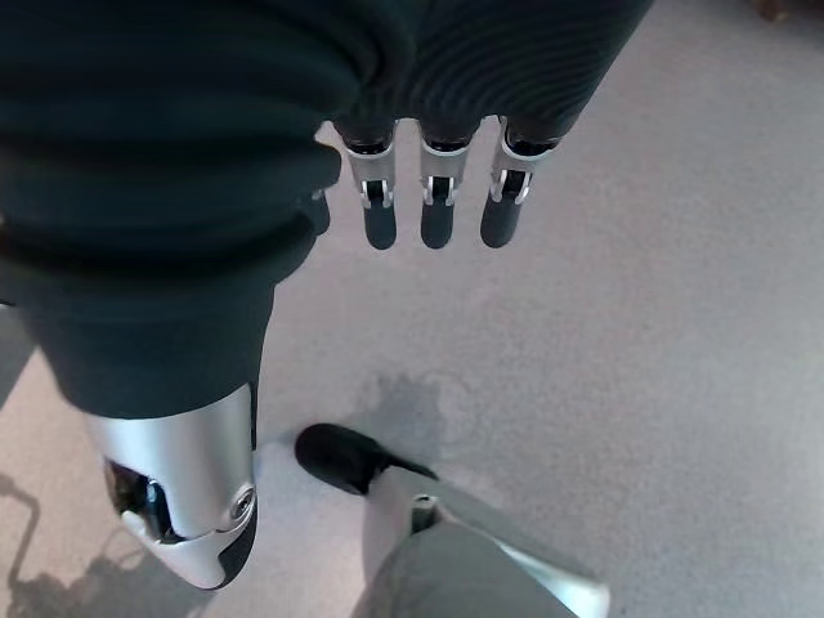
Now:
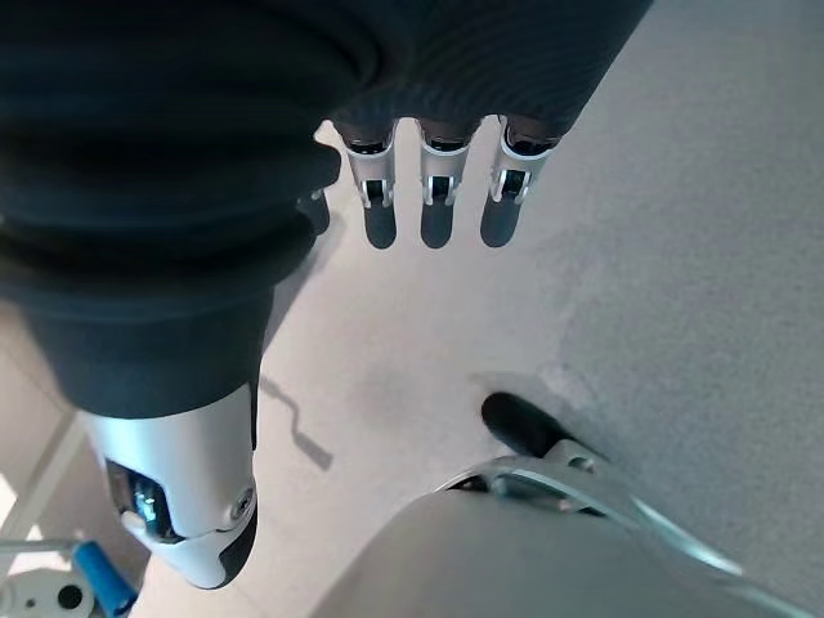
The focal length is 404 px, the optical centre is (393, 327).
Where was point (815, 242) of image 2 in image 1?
[568, 242]
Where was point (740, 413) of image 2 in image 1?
[533, 401]
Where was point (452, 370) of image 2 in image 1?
[262, 404]
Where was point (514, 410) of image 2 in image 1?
[332, 441]
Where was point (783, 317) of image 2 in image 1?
[553, 309]
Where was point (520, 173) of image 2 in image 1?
on the gripper
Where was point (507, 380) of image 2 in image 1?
[324, 405]
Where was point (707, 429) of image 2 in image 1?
[509, 420]
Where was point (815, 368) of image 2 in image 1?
[583, 350]
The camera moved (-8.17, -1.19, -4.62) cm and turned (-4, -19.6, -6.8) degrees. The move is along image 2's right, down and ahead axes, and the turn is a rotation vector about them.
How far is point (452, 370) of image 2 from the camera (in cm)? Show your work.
Same point in image 1: (262, 404)
Lens distortion: small
Corrected for the turn = (262, 404) rotated by (4, 19.6, 6.8) degrees = (399, 365)
Disparity in x = 399 - 452 = -53 px
Pixels from centre = 399 - 393 = 6 px
Depth = (focal length * move right - pixels from centre * move ahead) / disparity = (404 * (-8.17) - 6 * (-4.62)) / (-53) = (-3300.68 - (-27.72)) / (-53) = -3272.96 / (-53) = 61.8 cm
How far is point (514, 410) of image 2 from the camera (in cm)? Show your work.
Same point in image 1: (332, 441)
Lens distortion: small
Corrected for the turn = (332, 441) rotated by (4, 19.6, 6.8) degrees = (460, 411)
Disparity in x = 460 - 514 = -54 px
Pixels from centre = 460 - 393 = 67 px
Depth = (focal length * move right - pixels from centre * move ahead) / disparity = (404 * (-8.17) - 67 * (-4.62)) / (-54) = (-3300.68 - (-309.54)) / (-54) = -2991.14 / (-54) = 55.4 cm
